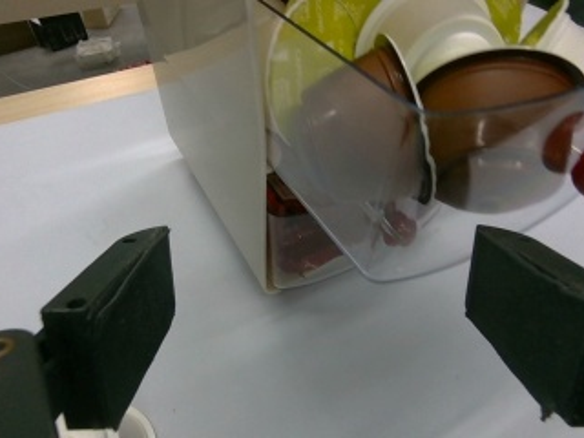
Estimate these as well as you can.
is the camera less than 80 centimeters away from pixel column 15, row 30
No.

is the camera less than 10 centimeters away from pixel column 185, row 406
No.

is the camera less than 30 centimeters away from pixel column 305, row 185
Yes.

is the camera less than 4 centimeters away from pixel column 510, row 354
No.

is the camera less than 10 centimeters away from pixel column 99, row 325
Yes.

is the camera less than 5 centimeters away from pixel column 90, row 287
No.

